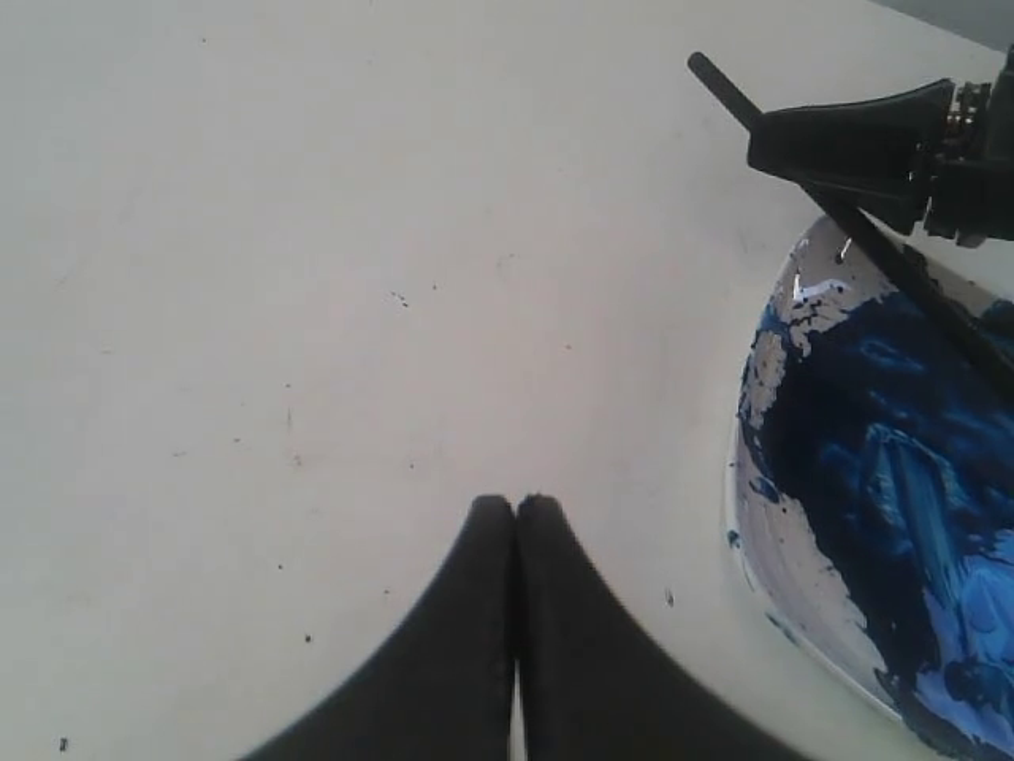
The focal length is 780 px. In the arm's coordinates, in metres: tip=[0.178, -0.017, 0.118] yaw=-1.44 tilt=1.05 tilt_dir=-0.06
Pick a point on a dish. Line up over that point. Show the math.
Dish: at (786, 555)
Going straight down, the gripper lands at: (368, 728)
Error right in the image ≈ 0.129 m
Error up in the image ≈ 0.057 m
Image right, in the arm's axes = (cos(yaw), sin(yaw)) = (cos(-1.44), sin(-1.44)) = (0.130, -0.991)
Image up, in the arm's axes = (-sin(yaw), cos(yaw)) = (0.991, 0.130)
Move = error right × image right + error up × image up = 0.129 × (0.130, -0.991) + 0.057 × (0.991, 0.130) = (0.073, -0.120) m
Goal = tip + move = (0.178, -0.017) + (0.073, -0.120) = (0.251, -0.137) m
Length of the move = √(0.073² + (-0.120)²) = 0.140 m
Already lined up (within 0.02 m)? 0.140 ≥ 0.02, so no
